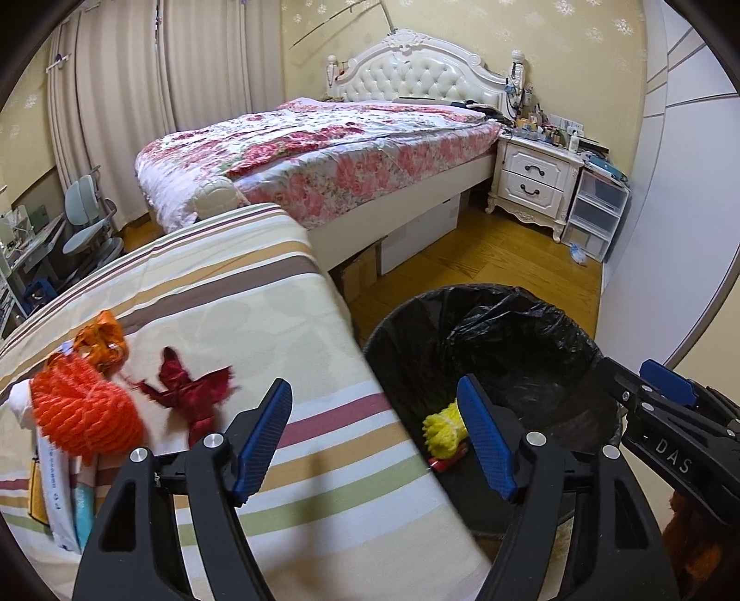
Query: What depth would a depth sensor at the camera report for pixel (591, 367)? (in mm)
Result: 241 millimetres.
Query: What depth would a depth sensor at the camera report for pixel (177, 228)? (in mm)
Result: 480 millimetres.
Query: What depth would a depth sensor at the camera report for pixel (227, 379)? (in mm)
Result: 148 millimetres.
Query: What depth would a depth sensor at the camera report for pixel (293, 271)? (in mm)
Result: 231 millimetres.
